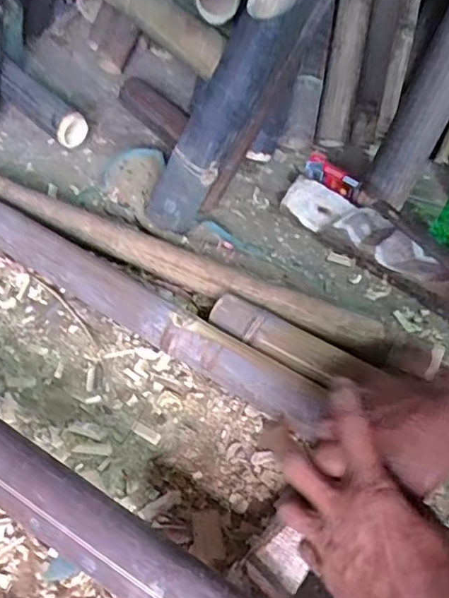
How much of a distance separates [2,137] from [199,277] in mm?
478

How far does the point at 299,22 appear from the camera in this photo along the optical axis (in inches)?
28.37

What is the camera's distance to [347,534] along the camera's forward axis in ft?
1.096

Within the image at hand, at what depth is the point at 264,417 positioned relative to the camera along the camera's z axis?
620mm

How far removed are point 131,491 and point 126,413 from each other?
0.303 feet

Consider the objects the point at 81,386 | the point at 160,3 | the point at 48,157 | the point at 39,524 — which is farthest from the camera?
the point at 48,157

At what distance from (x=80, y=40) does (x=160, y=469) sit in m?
0.980

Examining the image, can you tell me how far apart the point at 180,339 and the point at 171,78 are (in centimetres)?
71.0

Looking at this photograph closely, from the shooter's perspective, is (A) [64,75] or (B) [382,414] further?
(A) [64,75]

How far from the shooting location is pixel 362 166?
1.039m

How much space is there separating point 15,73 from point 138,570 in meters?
0.846

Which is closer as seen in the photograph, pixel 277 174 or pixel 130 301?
pixel 130 301

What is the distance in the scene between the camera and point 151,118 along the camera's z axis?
964 millimetres

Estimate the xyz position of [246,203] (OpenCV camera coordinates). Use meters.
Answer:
(0.034, -0.152, 0.897)

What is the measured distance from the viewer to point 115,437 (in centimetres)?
59.1

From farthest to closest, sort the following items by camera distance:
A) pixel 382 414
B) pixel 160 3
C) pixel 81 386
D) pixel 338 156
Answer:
pixel 338 156 → pixel 160 3 → pixel 81 386 → pixel 382 414

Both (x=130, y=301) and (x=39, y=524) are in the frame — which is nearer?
(x=39, y=524)

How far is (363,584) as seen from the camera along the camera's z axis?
12.58 inches

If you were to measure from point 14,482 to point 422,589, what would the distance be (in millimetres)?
314

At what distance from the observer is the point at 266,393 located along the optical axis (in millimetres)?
595

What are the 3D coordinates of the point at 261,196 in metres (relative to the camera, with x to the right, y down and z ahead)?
(0.058, -0.163, 0.902)

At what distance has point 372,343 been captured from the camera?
0.658 metres

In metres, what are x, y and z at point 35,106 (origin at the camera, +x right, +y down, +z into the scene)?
(-0.313, -0.317, 0.906)
